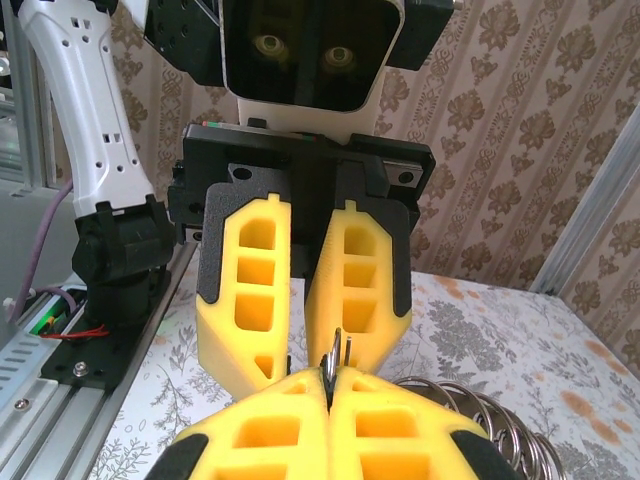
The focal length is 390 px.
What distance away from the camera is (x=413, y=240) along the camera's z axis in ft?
2.606

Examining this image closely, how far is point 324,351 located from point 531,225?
80.1 centimetres

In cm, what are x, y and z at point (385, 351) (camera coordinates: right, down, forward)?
(1.8, 3.2, 11.2)

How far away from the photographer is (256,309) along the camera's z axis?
0.113 metres

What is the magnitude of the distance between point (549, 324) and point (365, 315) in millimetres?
688

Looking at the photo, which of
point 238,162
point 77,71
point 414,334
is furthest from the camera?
point 414,334

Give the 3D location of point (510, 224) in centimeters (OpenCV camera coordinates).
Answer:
(38.0, -3.1, 78.6)

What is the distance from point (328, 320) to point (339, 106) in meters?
0.068

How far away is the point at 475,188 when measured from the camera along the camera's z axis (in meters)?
0.746

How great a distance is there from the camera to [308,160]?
0.452 feet

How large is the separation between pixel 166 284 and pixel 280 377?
1.518 feet

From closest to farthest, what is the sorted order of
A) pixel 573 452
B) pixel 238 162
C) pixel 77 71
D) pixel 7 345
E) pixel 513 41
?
pixel 238 162 → pixel 77 71 → pixel 7 345 → pixel 573 452 → pixel 513 41

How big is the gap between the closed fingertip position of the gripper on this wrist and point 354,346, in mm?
19

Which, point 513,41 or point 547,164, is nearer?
point 513,41

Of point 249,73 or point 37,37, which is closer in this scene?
point 249,73

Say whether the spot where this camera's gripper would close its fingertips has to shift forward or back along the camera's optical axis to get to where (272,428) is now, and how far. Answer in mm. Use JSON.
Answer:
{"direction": "back", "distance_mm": 22}

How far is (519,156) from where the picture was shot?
720mm

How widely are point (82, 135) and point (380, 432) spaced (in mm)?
387

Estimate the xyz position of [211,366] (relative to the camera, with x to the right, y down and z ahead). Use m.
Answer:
(-0.032, 0.037, 0.113)

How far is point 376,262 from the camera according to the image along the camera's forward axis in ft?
0.402

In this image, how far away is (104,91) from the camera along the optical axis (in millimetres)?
366

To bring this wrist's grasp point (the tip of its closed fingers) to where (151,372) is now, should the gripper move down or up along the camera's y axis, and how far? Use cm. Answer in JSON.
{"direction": "down", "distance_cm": 10.2}

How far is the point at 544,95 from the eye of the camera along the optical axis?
0.671 metres

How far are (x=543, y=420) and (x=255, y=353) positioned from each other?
0.506 meters

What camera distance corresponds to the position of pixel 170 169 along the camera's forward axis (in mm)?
695

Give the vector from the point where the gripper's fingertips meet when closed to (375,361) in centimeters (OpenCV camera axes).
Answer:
(1.4, -0.1, 1.7)

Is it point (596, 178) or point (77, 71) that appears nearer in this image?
point (77, 71)
